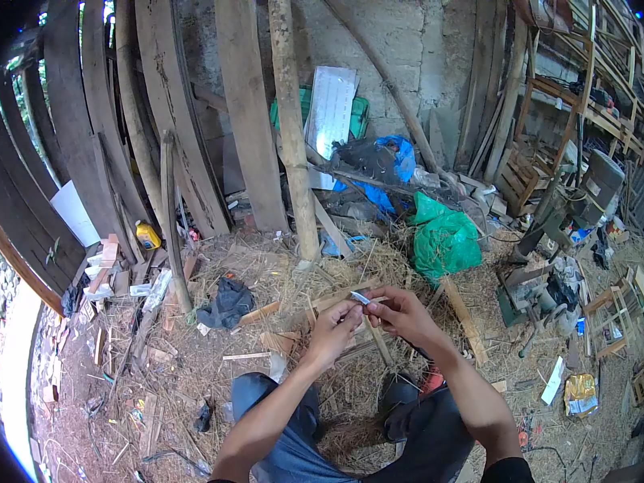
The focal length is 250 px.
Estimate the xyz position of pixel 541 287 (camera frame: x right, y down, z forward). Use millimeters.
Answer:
(829, 168, 653)

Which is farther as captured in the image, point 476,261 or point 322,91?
point 322,91

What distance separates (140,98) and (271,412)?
5.180 feet

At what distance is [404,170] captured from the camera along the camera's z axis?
1193mm

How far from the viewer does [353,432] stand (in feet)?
2.065

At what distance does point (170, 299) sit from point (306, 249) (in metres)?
0.697

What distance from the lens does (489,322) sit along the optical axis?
2.611 feet

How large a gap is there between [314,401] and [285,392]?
50.5 cm

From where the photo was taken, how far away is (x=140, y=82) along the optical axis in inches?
35.66

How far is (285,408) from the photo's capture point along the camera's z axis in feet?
1.016

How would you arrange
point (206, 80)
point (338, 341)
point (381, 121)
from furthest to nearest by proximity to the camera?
1. point (381, 121)
2. point (206, 80)
3. point (338, 341)

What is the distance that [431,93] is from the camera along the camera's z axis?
47.15 inches

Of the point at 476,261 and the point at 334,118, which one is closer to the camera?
the point at 476,261

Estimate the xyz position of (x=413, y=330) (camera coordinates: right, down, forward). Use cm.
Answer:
(13.2, 13.0, 32.7)

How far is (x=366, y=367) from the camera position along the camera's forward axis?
2.548 ft

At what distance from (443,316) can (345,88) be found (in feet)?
3.876

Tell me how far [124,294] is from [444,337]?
1431 millimetres

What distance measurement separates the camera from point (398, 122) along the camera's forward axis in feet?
4.496

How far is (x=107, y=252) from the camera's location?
103.7 cm

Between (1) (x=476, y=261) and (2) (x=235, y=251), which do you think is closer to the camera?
(1) (x=476, y=261)

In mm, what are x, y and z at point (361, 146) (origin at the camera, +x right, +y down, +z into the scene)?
(181, -443, 1093)

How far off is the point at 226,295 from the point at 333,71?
1205mm

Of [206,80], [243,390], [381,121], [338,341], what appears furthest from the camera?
[381,121]
